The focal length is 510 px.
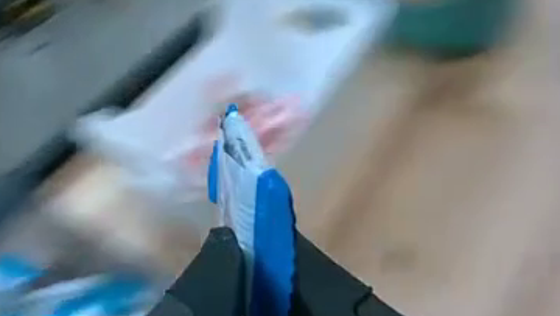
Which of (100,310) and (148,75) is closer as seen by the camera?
(100,310)

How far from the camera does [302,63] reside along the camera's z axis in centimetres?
42.5

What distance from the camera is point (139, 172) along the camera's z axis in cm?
29.4

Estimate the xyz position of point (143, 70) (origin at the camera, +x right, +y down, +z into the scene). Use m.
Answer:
(-0.132, -0.084, 0.473)

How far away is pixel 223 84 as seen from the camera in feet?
1.412

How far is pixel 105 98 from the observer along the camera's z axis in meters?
0.450

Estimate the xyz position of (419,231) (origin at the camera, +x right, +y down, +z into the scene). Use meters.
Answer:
(0.084, 0.045, 0.325)

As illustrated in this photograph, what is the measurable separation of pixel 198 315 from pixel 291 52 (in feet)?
1.226

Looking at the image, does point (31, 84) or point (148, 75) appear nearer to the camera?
point (148, 75)

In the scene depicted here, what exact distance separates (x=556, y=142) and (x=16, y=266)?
1.195 feet

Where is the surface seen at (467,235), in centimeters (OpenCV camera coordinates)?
(10.9, 4.6, 31.8)

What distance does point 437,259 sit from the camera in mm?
309

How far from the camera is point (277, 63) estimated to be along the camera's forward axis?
1.428 ft

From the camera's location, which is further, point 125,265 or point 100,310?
point 125,265

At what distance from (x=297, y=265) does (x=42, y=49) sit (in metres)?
2.735

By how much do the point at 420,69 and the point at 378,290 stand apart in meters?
0.214

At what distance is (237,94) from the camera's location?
0.436m

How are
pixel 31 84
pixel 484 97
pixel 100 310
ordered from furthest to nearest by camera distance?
pixel 31 84
pixel 484 97
pixel 100 310

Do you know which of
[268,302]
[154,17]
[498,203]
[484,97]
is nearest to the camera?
[268,302]

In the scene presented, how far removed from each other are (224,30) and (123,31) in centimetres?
221.0

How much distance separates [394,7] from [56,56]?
2.332 meters

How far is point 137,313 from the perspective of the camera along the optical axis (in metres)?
0.281

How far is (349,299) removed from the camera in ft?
0.246
